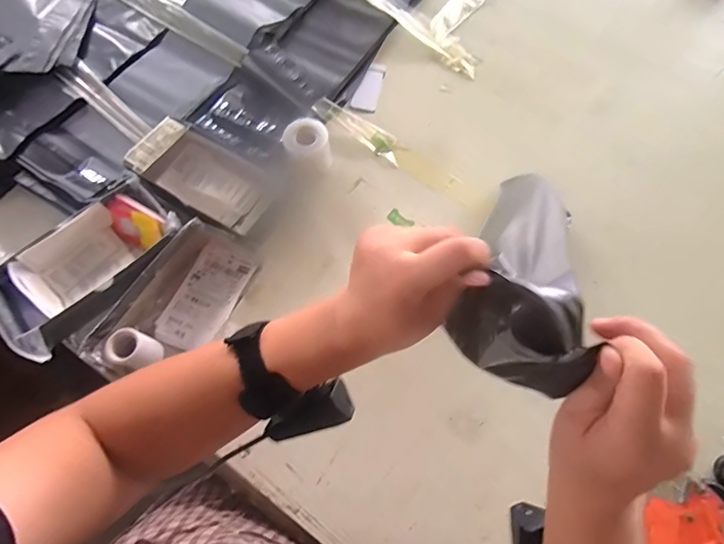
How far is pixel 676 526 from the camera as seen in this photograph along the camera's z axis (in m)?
0.438

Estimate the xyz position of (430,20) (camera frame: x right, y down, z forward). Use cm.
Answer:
(13.0, -47.4, 77.3)

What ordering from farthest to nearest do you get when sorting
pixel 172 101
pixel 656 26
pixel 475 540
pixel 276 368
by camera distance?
pixel 656 26 > pixel 172 101 > pixel 475 540 > pixel 276 368

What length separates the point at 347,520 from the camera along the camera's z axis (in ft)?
1.613

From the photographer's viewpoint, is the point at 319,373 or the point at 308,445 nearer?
the point at 319,373

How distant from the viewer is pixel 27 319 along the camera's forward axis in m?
0.547

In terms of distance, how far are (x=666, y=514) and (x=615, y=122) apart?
1.787 ft

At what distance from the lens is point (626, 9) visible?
0.792m

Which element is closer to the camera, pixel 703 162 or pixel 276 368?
pixel 276 368

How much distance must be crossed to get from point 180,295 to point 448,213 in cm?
40.1

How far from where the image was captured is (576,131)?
0.668 metres

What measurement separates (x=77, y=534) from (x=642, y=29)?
106.6 centimetres

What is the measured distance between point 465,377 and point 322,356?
0.311 meters

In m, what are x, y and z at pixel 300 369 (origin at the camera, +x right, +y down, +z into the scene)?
(-0.041, 0.067, 0.295)

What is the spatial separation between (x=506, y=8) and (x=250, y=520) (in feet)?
3.044

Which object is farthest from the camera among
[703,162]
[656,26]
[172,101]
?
[656,26]

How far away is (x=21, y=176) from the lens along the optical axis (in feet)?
2.136

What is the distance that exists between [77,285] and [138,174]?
17.0 cm

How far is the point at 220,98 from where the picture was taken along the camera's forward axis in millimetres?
696

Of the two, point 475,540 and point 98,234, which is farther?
point 98,234

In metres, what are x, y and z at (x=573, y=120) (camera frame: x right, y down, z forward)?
(0.350, -0.249, 0.672)

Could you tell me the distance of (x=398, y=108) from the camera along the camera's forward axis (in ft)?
2.308

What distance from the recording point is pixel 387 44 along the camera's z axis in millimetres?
752
